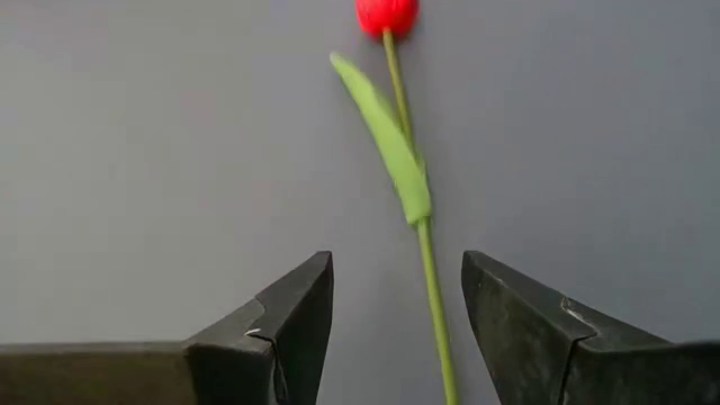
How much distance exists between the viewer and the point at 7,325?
0.174 meters

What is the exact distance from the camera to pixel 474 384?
0.146 meters

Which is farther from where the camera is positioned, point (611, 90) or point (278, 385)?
point (611, 90)

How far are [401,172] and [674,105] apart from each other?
13.6cm

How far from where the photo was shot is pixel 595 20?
192mm

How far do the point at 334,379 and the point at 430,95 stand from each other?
0.468 ft

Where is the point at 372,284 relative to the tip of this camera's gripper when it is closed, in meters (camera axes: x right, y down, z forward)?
(-0.006, 0.016, 0.052)

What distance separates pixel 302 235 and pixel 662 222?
16.0cm

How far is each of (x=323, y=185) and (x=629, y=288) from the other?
0.462 feet

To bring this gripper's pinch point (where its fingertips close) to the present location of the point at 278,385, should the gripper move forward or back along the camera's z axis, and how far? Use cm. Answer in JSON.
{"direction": "back", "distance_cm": 4.9}

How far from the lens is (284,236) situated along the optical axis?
173 mm

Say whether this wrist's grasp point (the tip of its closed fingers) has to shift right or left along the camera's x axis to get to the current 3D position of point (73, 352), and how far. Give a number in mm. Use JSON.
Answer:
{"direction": "left", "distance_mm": 38}

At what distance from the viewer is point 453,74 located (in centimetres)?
19.0

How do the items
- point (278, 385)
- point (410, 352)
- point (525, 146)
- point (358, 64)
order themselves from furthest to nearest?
point (358, 64) > point (525, 146) > point (410, 352) > point (278, 385)

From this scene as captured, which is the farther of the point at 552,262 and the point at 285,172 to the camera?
the point at 285,172

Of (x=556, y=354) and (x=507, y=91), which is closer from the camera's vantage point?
(x=556, y=354)

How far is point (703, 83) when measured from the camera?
174 millimetres

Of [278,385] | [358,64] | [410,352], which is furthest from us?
[358,64]

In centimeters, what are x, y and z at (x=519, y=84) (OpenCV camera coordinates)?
(7.9, -6.2, 18.5)

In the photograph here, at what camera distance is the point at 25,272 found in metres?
0.181

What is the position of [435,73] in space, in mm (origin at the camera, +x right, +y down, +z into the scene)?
(38, -70, 192)

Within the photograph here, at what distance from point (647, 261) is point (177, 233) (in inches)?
8.43

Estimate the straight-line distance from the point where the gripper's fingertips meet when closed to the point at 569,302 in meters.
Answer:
0.049

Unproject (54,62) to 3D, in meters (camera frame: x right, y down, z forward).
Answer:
(-0.192, -0.089, 0.223)

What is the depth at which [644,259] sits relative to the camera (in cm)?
15.3

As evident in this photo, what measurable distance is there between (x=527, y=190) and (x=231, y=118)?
155 mm

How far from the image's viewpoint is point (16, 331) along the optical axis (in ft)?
0.565
